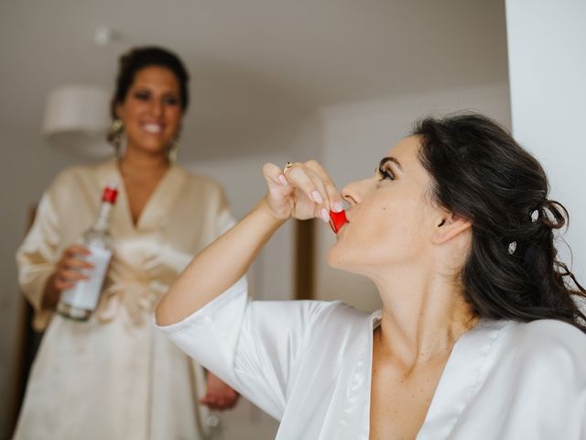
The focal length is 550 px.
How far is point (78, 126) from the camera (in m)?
2.209
